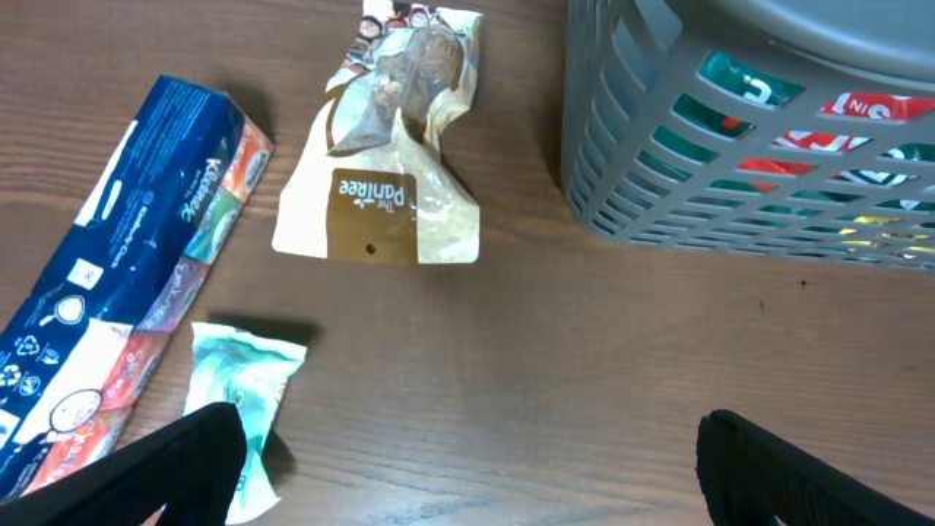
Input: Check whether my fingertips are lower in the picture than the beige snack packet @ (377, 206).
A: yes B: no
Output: A: yes
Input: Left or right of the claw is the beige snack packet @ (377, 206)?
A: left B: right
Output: A: left
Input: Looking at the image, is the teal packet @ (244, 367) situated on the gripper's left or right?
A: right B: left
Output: B: left
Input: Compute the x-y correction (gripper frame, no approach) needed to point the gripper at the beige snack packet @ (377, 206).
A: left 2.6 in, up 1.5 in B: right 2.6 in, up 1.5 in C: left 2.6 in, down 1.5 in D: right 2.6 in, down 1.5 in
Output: C: left 2.6 in, down 1.5 in
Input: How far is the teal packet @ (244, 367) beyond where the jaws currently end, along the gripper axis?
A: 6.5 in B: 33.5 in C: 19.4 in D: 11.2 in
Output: A: 6.5 in
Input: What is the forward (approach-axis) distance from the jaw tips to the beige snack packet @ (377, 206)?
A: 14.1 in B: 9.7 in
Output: B: 9.7 in
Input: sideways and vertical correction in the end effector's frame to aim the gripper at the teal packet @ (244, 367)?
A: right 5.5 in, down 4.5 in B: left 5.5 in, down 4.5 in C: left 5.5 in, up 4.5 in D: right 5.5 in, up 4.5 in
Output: B: left 5.5 in, down 4.5 in
